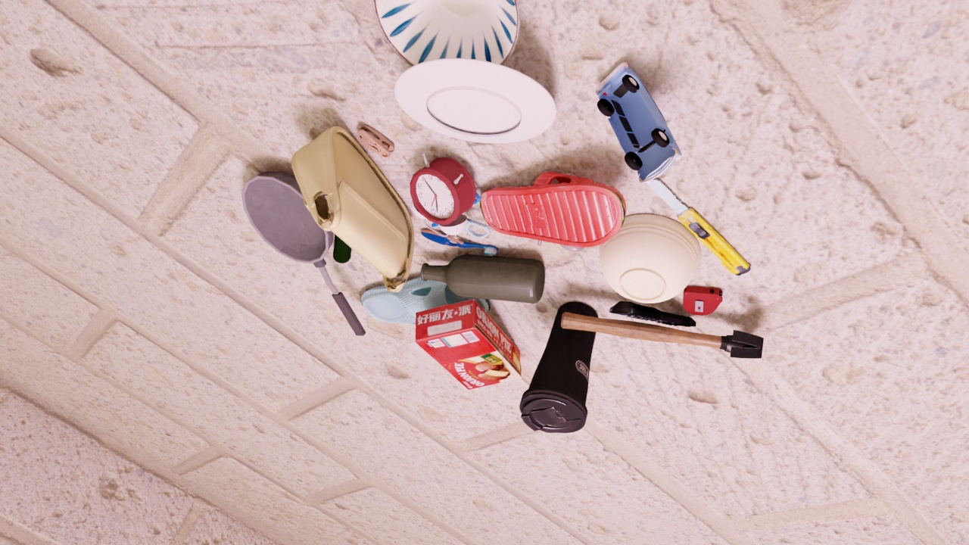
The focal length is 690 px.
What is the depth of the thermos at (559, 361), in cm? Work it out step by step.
Opposite edges: (568, 301), (555, 432)
True size across the view ≈ 21.6 cm
Size in pixels = √((568 − 555)² + (432 − 301)²) = 132 px
Depth = focal length × true size ÷ size in pixels = 690 × 21.6 ÷ 132 = 112.9 cm
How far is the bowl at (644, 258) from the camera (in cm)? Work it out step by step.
Opposite edges: (599, 256), (700, 256)
True size across the view ≈ 15.0 cm
Size in pixels = 700 − 599 = 101 px
Depth = focal length × true size ÷ size in pixels = 690 × 15.0 ÷ 101 = 102.5 cm
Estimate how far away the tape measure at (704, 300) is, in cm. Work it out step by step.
Opposite edges: (682, 299), (722, 299)
True size across the view ≈ 6.2 cm
Size in pixels = 722 − 682 = 40 px
Depth = focal length × true size ÷ size in pixels = 690 × 6.2 ÷ 40 = 107.0 cm
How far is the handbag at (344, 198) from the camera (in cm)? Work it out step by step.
Opposite edges: (305, 145), (406, 281)
True size across the view ≈ 26.0 cm
Size in pixels = √((406 − 305)² + (281 − 145)²) = 169 px
Depth = focal length × true size ÷ size in pixels = 690 × 26.0 ÷ 169 = 106.2 cm
